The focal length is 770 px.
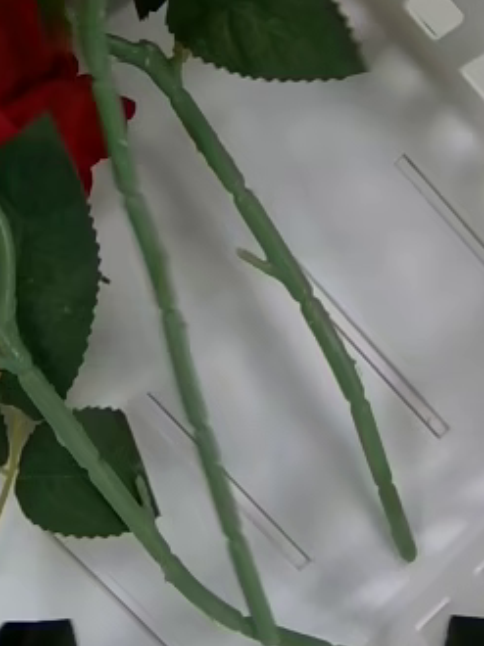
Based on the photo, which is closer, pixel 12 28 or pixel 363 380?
pixel 12 28

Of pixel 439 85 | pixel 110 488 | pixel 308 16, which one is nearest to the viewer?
pixel 308 16

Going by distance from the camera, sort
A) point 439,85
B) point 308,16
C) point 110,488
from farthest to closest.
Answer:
point 439,85 → point 110,488 → point 308,16

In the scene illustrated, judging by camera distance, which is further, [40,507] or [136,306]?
[136,306]

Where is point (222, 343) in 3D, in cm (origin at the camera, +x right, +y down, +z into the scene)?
(-0.6, 0.6, 23.4)

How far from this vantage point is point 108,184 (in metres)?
0.227

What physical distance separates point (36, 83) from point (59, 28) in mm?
13

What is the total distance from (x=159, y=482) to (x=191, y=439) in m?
0.016

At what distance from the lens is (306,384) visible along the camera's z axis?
238 millimetres

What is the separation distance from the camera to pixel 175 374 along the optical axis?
23.4cm

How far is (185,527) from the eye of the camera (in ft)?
0.789

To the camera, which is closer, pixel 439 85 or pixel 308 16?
pixel 308 16

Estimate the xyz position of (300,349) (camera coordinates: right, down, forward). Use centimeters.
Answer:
(1.8, 0.8, 23.6)

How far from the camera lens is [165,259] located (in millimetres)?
230

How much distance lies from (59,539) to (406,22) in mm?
184

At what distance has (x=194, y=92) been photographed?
8.82 inches

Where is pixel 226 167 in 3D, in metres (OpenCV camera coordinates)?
(-0.004, -0.043, 0.211)

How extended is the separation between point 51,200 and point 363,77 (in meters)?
0.110

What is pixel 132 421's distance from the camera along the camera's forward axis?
0.773 feet

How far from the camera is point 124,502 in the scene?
0.639 feet

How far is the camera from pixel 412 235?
0.235 m

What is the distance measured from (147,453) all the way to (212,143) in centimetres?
9.6

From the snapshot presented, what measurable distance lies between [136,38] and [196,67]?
20mm
